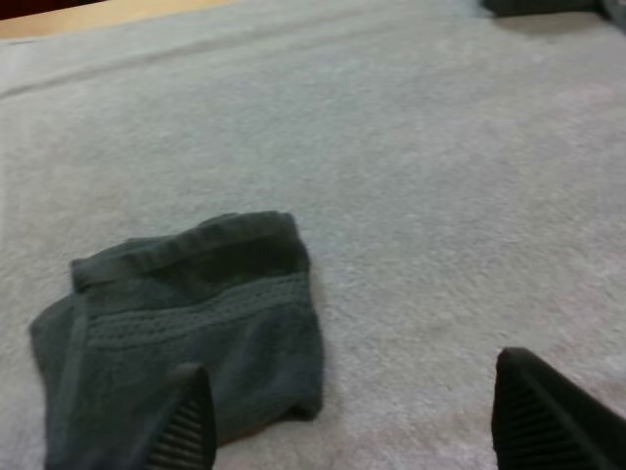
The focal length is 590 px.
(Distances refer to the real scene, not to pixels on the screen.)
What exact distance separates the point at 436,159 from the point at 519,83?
104 millimetres

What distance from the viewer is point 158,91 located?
467 mm

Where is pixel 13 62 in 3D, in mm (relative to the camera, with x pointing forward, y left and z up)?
(503, 262, 154)

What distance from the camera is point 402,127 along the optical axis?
430 mm

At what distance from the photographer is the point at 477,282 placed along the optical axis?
0.347 metres

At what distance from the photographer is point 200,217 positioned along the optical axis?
0.389 m

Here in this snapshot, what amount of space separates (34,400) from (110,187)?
0.503 ft

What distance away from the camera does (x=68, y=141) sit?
43.8 centimetres

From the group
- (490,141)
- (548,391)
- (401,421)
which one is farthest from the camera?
(490,141)

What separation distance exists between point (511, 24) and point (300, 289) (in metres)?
0.314

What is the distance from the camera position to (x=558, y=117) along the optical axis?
429 mm

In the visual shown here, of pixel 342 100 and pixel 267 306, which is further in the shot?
pixel 342 100

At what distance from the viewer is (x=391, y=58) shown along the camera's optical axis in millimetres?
477

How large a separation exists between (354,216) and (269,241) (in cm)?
6.5

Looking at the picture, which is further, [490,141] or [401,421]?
[490,141]

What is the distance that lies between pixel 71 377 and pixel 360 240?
179mm

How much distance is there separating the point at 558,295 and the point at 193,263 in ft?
0.682

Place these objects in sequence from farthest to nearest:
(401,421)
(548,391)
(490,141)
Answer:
(490,141)
(401,421)
(548,391)

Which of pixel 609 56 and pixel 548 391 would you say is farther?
pixel 609 56

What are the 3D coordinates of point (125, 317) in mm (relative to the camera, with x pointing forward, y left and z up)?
(330, 110, -40)

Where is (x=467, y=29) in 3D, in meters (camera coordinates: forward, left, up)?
(0.496, -0.117, 0.178)

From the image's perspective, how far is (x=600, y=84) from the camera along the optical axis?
1.476ft

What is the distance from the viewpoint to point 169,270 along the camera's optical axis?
34.5 cm
